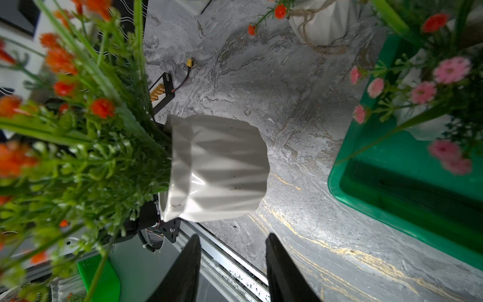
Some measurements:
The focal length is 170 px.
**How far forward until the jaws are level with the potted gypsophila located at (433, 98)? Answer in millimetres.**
Around 26 millimetres

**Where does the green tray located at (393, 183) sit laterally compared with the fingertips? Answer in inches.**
Right by 7.3 inches

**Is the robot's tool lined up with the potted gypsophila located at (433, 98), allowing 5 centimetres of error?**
No

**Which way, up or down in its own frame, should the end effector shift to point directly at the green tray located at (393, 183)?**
Down

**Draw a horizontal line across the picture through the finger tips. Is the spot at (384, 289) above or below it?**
Below

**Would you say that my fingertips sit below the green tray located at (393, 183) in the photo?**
Yes

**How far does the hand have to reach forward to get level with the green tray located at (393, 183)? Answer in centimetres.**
Around 9.9 centimetres

